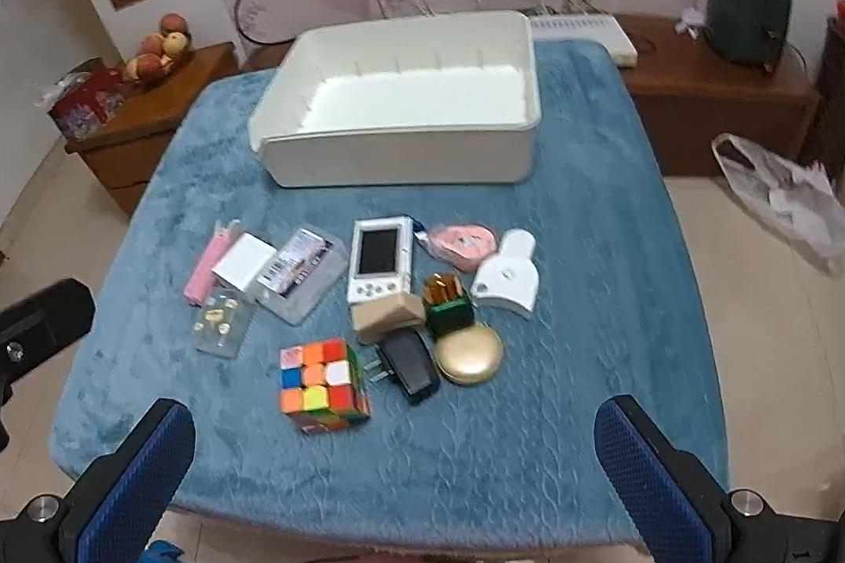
Input: If the white handheld console were pushed straight away from the white charger cube at column 241, row 261, which way would it move from the camera's view, left or right? Format: JSON
Output: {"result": "right"}
Input: If some code reports x(the white charger cube at column 241, row 261) > x(the white handheld console) for this photo, which way across the image, left or right, does its x-axis run? Format: JSON
Output: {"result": "left"}
